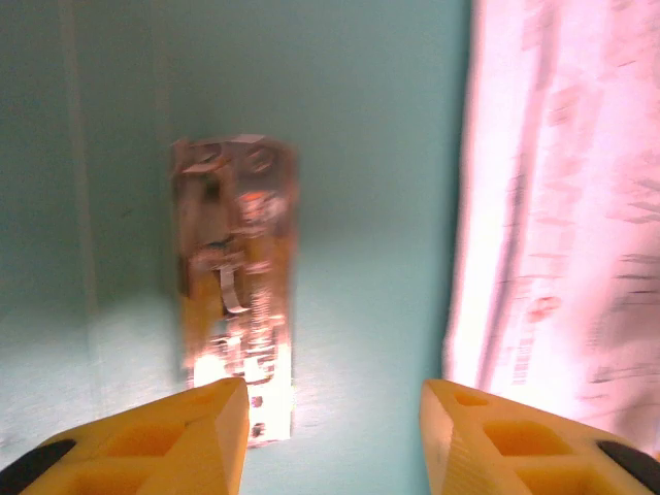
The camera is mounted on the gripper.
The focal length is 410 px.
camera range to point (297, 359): 5.4 inches.
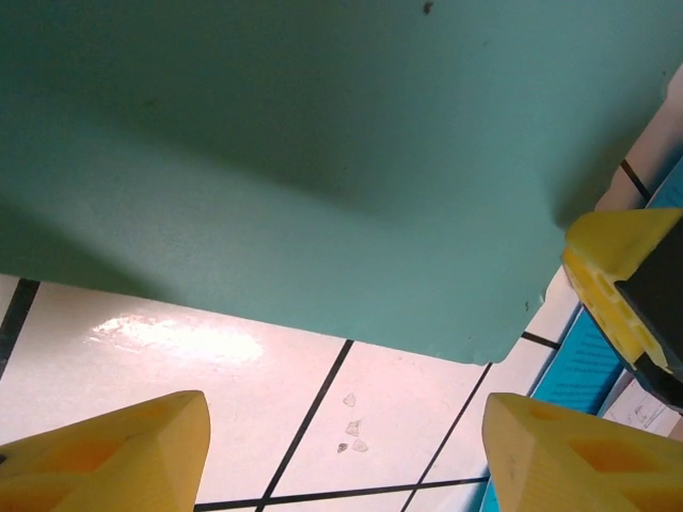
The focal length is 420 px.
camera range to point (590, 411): 12.8 inches.
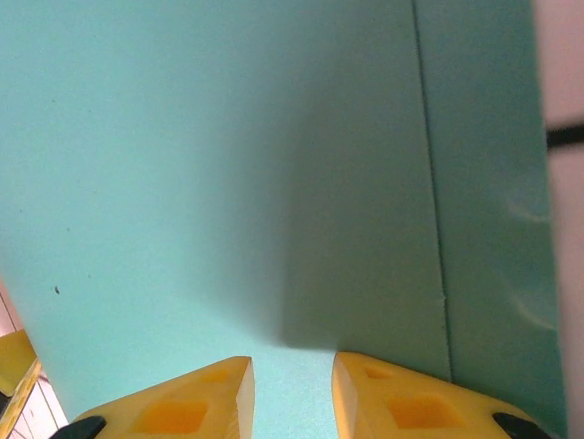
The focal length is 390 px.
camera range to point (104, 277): 6.1 inches.
